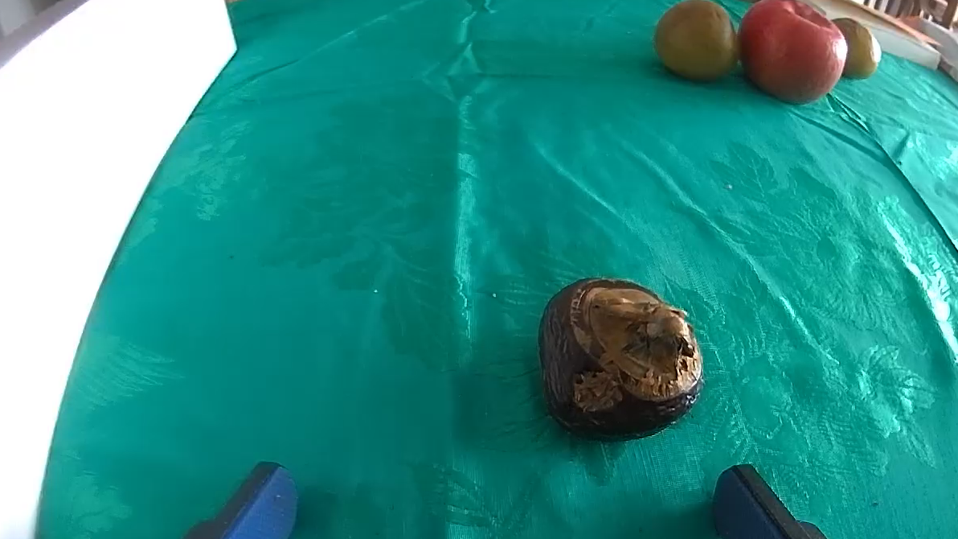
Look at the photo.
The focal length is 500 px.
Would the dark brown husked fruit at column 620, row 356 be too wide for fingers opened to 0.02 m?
Yes
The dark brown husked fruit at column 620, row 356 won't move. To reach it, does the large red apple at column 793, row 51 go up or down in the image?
Down
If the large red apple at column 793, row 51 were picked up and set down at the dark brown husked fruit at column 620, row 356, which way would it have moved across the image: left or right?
Left
